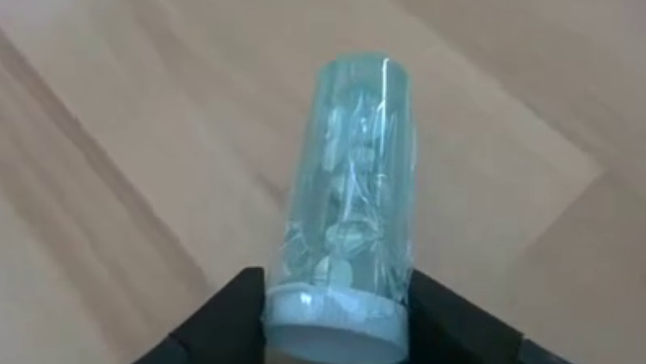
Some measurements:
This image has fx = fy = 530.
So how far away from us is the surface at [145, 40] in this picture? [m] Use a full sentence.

In this image, the depth of the surface at [145, 40] is roughly 0.148 m.

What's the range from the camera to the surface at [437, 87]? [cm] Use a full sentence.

The surface at [437, 87] has a depth from the camera of 14.8 cm.

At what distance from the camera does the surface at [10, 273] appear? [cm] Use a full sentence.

The z-distance from the camera to the surface at [10, 273] is 11.5 cm.

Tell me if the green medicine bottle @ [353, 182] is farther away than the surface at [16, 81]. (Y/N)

N

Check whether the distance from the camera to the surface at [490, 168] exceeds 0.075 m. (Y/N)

Y

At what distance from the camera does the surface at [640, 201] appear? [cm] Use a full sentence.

The estimated depth of the surface at [640, 201] from the camera is 13.7 cm.

